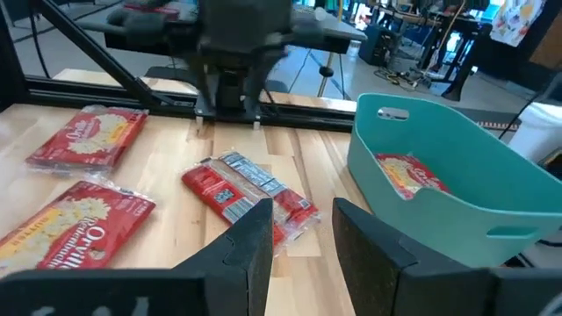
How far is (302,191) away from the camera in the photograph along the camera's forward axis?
42.0cm

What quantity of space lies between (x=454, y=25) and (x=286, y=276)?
14.194 ft

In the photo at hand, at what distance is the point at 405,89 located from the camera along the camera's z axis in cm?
367.6

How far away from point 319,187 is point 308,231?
0.306 feet

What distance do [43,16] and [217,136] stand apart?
0.307m

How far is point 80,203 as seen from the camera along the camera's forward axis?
30.8 centimetres

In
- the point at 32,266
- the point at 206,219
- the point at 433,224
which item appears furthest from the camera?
the point at 206,219

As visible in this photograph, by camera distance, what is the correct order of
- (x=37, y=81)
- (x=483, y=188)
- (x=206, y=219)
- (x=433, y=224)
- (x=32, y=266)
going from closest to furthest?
(x=32, y=266)
(x=433, y=224)
(x=206, y=219)
(x=483, y=188)
(x=37, y=81)

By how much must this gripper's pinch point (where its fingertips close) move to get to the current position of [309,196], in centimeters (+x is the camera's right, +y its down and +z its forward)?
(3.4, 3.5, 30.5)

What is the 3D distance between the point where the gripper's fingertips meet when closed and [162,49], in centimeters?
23.3

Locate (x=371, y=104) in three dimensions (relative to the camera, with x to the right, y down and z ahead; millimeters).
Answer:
(157, -92, 479)

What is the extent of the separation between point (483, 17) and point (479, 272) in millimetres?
4783

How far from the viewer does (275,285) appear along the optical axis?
0.948ft

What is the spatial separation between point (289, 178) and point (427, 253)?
0.377 meters

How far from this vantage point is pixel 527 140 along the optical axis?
199.3 cm

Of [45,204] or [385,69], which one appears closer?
[45,204]

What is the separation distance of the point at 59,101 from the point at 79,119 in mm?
89

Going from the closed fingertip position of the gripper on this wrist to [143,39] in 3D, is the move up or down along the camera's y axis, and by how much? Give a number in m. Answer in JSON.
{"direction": "up", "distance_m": 0.125}

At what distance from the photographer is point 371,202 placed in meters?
0.403

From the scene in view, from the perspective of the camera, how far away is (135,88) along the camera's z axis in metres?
0.495

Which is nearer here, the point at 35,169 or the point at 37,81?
the point at 35,169

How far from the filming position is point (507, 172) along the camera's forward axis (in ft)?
1.235

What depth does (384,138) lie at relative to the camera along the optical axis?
1.694ft

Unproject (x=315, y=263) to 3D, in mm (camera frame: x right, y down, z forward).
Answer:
(41, 117, 320)

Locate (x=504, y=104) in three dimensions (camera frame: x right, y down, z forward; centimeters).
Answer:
(322.7, -79.4, 403.6)

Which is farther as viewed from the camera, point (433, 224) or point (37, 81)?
point (37, 81)

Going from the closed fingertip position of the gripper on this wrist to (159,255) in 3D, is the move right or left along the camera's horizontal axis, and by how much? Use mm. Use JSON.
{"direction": "left", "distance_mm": 134}
